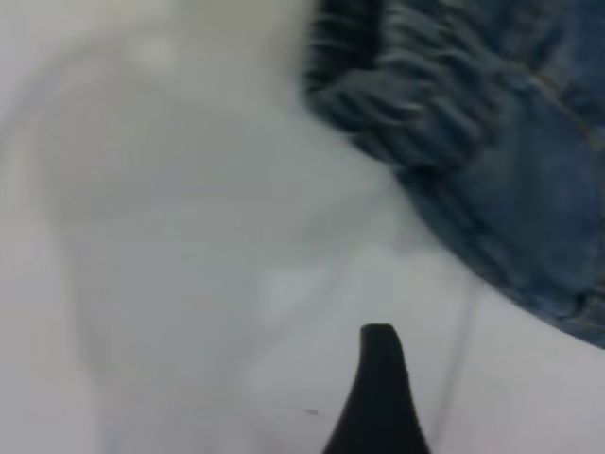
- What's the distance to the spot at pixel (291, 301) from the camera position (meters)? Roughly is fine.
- around 0.28 m
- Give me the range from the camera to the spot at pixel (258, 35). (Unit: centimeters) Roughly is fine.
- around 25 cm
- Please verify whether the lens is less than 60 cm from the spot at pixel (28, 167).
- yes
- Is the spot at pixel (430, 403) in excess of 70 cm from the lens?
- no
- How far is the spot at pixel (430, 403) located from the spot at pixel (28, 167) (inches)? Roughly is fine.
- around 9 in
